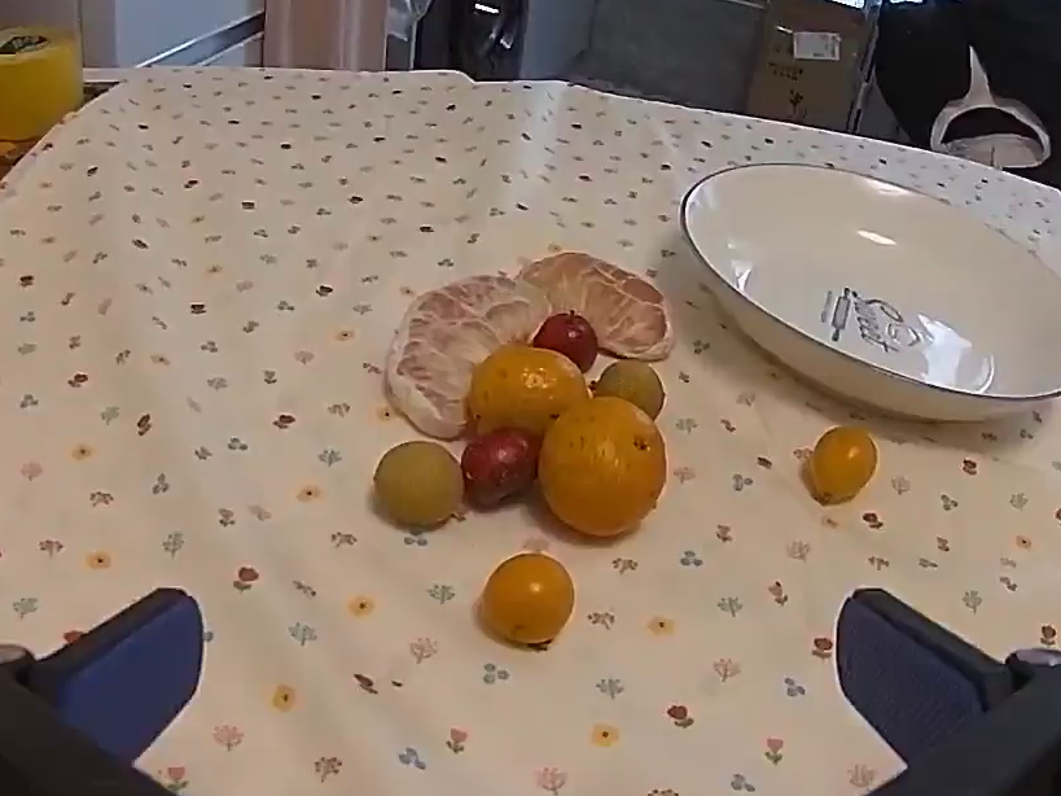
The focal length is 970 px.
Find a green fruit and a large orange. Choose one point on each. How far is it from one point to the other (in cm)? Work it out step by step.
Green fruit: at (415, 476), depth: about 29.7 cm
Large orange: at (601, 453), depth: about 29.5 cm
Difference in the image plane: about 5.8 cm
Depth difference = 29.7 - 29.5 = 0.2 cm
Distance = sqrt(difference in the image plane^2 + depth difference^2) = sqrt(5.8^2 + 0.2^2) = 5.8 cm
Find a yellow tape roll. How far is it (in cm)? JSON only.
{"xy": [18, 78], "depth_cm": 49.6}
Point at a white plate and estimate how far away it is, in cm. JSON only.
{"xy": [875, 289], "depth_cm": 47.1}
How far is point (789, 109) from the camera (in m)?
2.565
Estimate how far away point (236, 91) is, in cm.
59.4
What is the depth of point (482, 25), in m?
2.010
